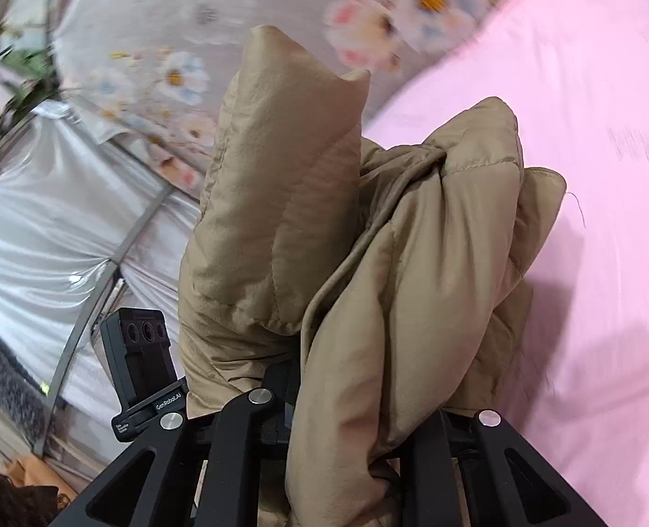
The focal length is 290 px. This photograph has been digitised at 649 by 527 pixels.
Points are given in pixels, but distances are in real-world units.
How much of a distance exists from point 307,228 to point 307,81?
0.140 ft

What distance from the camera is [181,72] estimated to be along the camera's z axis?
572 millimetres

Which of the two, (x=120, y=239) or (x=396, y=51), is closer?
(x=396, y=51)

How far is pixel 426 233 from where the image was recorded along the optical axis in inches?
2.84

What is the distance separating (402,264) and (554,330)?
0.16 m

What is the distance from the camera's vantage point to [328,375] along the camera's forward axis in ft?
0.21

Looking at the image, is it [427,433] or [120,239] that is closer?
[427,433]

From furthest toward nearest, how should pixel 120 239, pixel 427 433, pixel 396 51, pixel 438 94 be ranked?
1. pixel 120 239
2. pixel 396 51
3. pixel 438 94
4. pixel 427 433

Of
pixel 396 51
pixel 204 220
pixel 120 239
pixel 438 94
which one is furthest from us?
pixel 120 239

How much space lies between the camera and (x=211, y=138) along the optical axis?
2.585 ft

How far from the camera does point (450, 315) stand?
0.06 m

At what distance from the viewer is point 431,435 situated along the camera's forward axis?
6.0 centimetres

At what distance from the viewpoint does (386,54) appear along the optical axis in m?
0.51

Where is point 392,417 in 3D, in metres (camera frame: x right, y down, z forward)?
(0.017, 0.039, 0.064)

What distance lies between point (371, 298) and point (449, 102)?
1.615 ft

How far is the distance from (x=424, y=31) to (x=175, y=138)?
78.8 centimetres

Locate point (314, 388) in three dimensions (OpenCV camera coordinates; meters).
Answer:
(-0.002, 0.030, 0.066)

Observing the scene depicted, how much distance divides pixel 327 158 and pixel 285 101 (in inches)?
0.82

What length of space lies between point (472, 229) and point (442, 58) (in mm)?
662

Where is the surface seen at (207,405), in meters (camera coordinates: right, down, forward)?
(-0.048, 0.057, 0.100)

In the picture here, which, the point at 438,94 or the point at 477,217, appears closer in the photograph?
the point at 477,217

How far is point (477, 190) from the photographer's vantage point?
71mm

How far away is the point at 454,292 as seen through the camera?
0.07 metres
